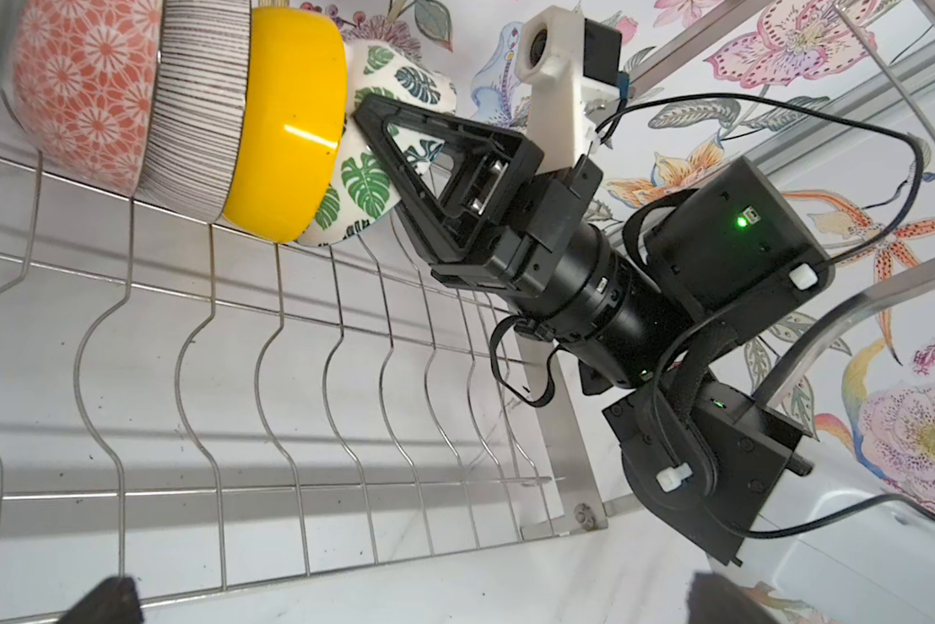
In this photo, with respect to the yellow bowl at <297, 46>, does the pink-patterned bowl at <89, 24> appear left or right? Left.
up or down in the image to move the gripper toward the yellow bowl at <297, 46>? Up.
